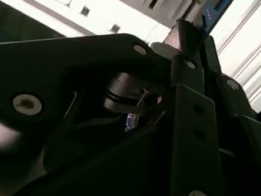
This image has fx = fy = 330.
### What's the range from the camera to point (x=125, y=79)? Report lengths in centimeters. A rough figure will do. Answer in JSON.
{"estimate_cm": 11}

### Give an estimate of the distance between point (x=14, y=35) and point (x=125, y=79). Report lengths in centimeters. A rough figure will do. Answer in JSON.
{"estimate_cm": 133}

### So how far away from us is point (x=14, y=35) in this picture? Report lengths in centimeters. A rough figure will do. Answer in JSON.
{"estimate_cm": 133}

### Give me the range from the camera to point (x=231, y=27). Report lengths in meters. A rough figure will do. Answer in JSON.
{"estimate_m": 0.37}

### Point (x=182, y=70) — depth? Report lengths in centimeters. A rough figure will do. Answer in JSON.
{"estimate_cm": 12}

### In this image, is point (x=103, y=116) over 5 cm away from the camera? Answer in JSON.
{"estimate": true}

